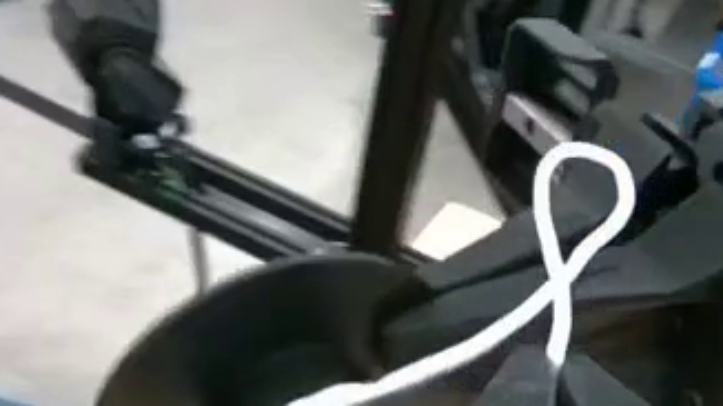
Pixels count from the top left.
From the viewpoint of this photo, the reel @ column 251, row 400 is 4.7 inches away.
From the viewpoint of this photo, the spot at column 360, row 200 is 20.8 inches away.
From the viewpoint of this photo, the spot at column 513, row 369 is 3.7 inches away.
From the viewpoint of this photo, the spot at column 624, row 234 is 6.0 inches away.
